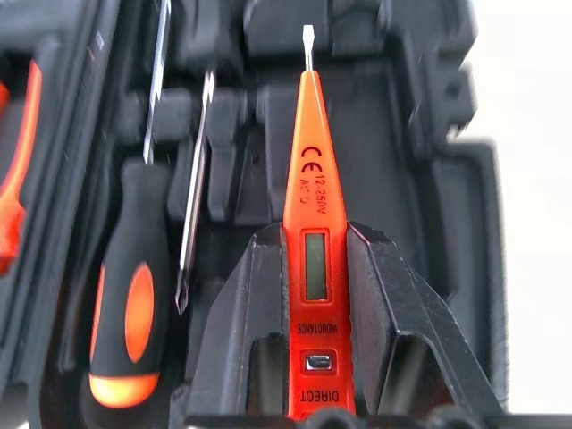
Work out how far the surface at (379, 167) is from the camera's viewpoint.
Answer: Around 130 millimetres
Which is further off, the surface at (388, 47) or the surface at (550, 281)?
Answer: The surface at (388, 47)
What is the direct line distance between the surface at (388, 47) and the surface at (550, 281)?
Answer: Around 103 millimetres
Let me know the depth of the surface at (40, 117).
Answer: Around 139 millimetres
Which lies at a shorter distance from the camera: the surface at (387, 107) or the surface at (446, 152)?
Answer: The surface at (446, 152)
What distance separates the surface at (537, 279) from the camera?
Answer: Around 117 millimetres
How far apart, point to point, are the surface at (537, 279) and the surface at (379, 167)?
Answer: Around 65 millimetres
